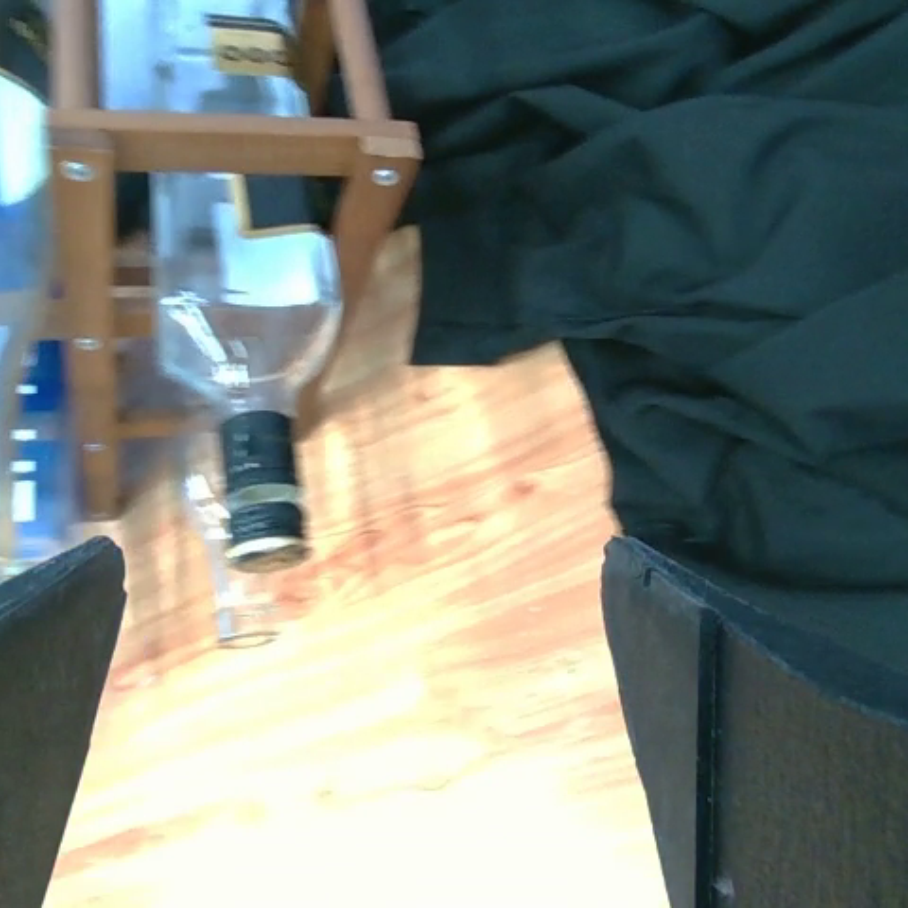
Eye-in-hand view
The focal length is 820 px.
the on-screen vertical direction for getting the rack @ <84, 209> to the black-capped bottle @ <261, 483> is down
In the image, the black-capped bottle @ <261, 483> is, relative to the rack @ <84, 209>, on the right.
